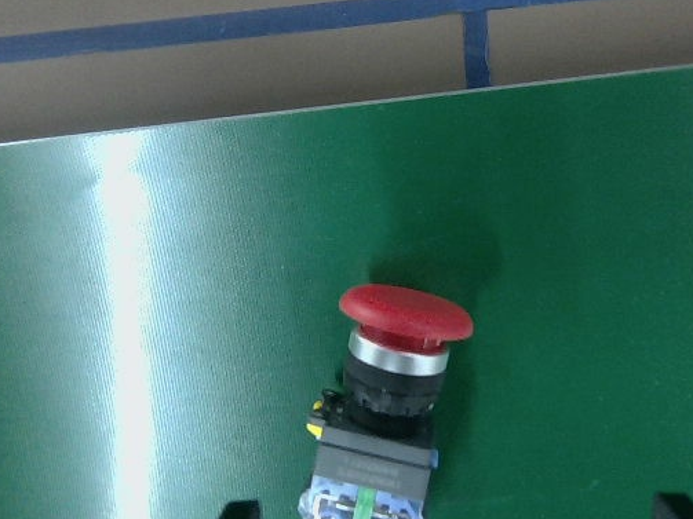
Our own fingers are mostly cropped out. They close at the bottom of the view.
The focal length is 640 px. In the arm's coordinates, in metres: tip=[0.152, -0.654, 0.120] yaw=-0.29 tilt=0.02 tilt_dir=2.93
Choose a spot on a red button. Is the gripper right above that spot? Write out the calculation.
Red button: pixel (407, 320)
Where the gripper would land: (444, 439)
Gap right in the image ≈ -0.011 m
Gap up in the image ≈ 0.045 m
Image right, in the arm's axes = (cos(yaw), sin(yaw)) = (cos(-0.29), sin(-0.29)) = (0.958, -0.286)
Image up, in the arm's axes = (-sin(yaw), cos(yaw)) = (0.286, 0.958)
Move = gap right × image right + gap up × image up = -0.011 × (0.958, -0.286) + 0.045 × (0.286, 0.958) = (0.002, 0.046) m
Target = tip + move = (0.152, -0.654) + (0.002, 0.046) = (0.154, -0.608) m
Distance to move = √(0.002² + 0.046²) = 0.046 m
Lined up (within 0.02 m)? 0.046 ≥ 0.02, so no
